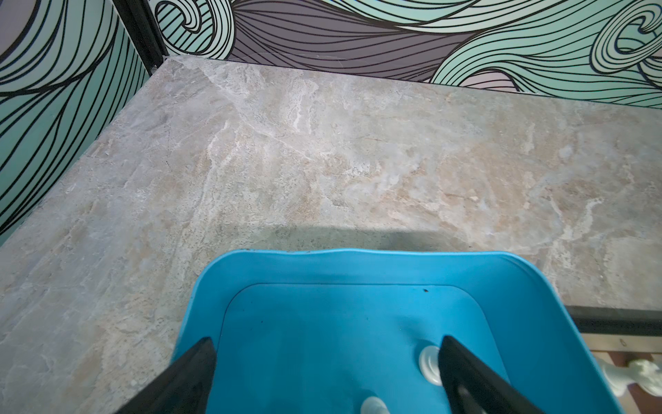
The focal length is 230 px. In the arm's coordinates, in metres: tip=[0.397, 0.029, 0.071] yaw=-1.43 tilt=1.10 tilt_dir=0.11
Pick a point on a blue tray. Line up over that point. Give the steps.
Blue tray: at (320, 325)
Spot straight below the gripper: (318, 365)
Error right in the picture ≈ 0.001 m
Error up in the picture ≈ 0.021 m
Picture right, in the arm's axes = (cos(yaw), sin(yaw)) = (cos(-1.43), sin(-1.43)) = (0.140, -0.990)
Picture up, in the arm's axes = (-sin(yaw), cos(yaw)) = (0.990, 0.140)
Move = error right * picture right + error up * picture up = 0.001 * (0.140, -0.990) + 0.021 * (0.990, 0.140) = (0.021, 0.002) m
Goal = tip + move = (0.397, 0.029) + (0.021, 0.002) = (0.418, 0.031) m
Length of the move = sqrt(0.021^2 + 0.002^2) = 0.021 m
Lined up already (within 0.02 m)? 0.021 >= 0.02, so no
